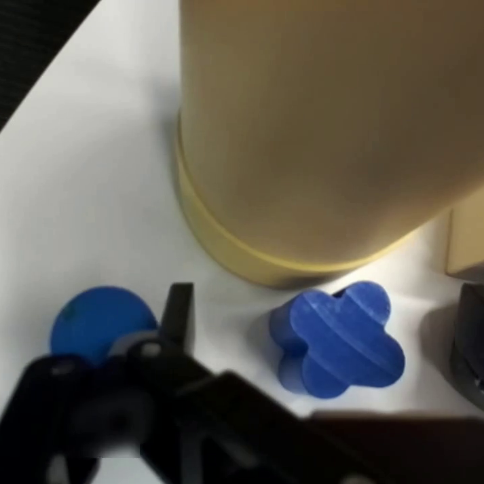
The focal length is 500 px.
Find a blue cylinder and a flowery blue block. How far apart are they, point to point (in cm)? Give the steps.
Blue cylinder: at (98, 322), depth: about 13.5 cm
Flowery blue block: at (341, 343), depth: about 16.7 cm
Gap across the image: about 7.4 cm
Depth gap = 16.7 - 13.5 = 3.2 cm
Straight-line distance = sqrt(gap across the image^2 + depth gap^2) = sqrt(7.4^2 + 3.2^2) = 8.1 cm
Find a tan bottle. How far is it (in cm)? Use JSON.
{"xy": [335, 149], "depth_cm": 8.8}
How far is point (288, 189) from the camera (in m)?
0.111
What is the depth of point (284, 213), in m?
0.125
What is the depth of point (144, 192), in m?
0.215
